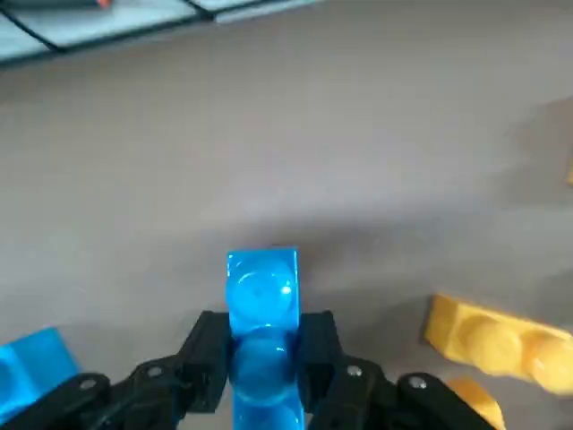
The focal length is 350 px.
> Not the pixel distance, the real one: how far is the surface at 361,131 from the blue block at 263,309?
15.6 centimeters or so.
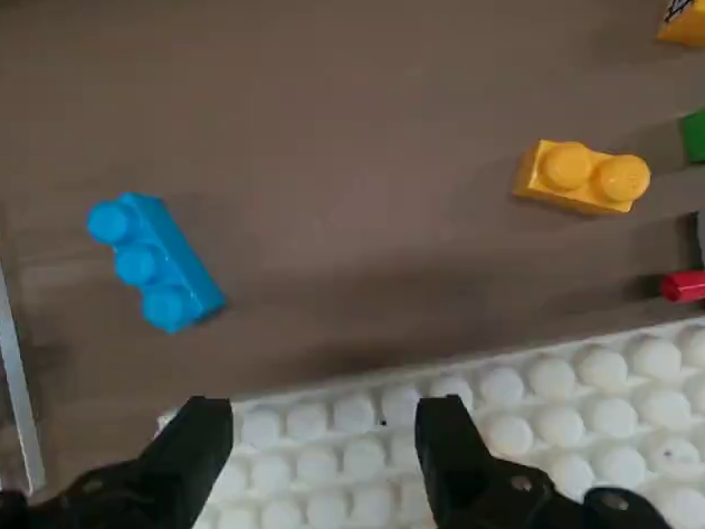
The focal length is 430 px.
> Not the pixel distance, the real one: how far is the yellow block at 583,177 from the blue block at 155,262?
26.1 centimeters or so.
